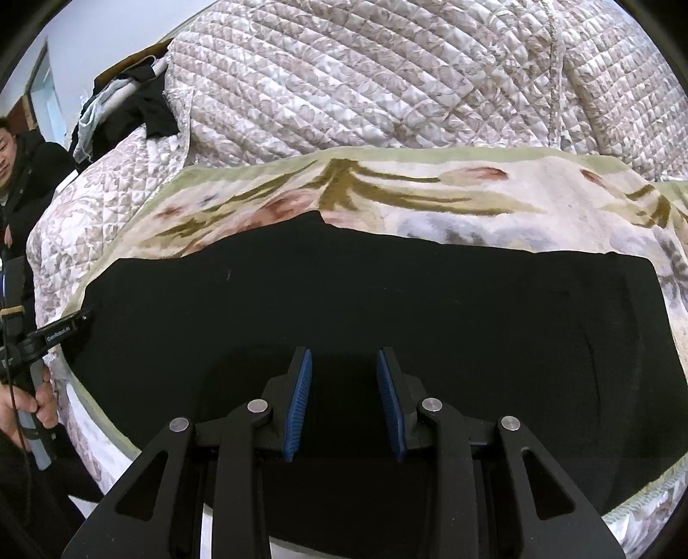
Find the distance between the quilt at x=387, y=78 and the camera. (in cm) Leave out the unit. 33.3
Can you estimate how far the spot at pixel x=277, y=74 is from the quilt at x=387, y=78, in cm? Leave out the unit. 20.6
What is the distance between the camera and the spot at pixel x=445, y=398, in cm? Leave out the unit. 10.9
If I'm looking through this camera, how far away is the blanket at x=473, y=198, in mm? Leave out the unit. 240
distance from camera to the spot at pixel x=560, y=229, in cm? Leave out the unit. 18.4
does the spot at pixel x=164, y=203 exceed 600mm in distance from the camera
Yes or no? no
